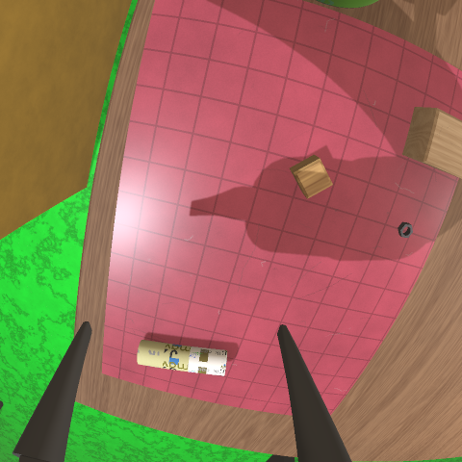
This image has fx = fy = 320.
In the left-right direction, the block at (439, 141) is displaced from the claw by 15cm right.
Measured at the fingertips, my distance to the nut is 17cm.
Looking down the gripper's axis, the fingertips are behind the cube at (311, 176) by 7cm.
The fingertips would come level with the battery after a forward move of 4cm.
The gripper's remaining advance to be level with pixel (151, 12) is 13cm.
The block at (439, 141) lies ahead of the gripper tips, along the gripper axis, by 6cm.
